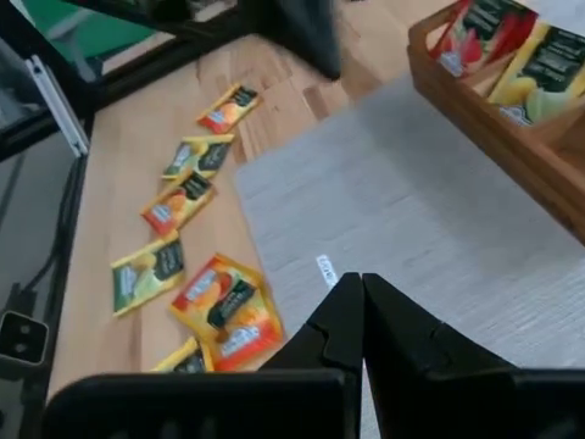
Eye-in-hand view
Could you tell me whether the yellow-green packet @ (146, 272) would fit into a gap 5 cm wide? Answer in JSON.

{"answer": false}

